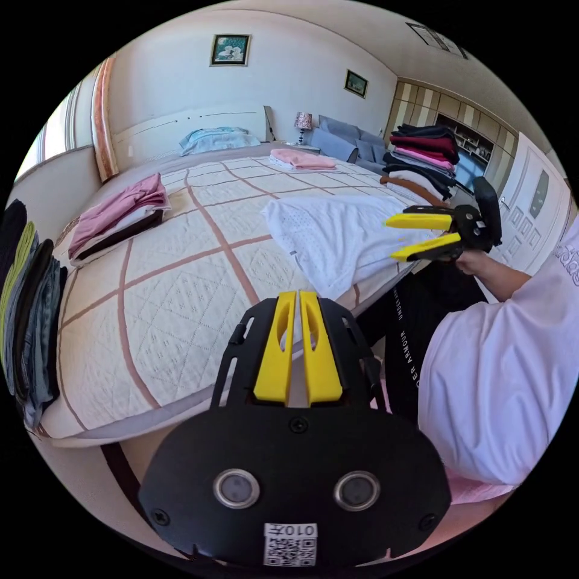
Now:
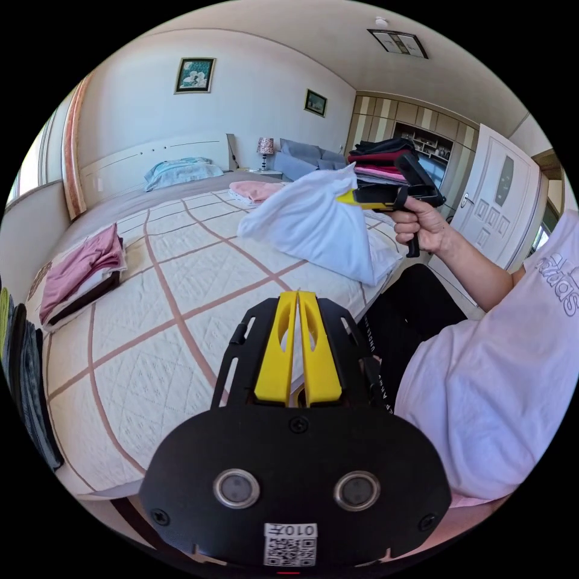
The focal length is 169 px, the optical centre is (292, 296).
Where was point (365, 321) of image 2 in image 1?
[394, 291]
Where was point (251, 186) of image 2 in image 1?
[292, 153]
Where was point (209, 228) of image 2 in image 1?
[252, 184]
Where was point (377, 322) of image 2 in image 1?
[405, 294]
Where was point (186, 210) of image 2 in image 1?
[226, 169]
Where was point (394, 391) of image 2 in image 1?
[422, 352]
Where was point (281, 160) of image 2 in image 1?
[319, 136]
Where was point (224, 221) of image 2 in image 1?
[267, 180]
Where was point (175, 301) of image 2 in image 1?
[222, 233]
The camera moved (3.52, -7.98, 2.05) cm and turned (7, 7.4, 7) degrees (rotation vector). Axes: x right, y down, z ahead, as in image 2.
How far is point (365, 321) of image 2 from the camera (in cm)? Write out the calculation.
In image 1: (394, 291)
Lens distortion: too large to triangulate
Depth by eye ≈ 59.1 cm
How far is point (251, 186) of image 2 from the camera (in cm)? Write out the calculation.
In image 1: (292, 153)
Lens distortion: too large to triangulate
Depth by eye ≈ 85.5 cm
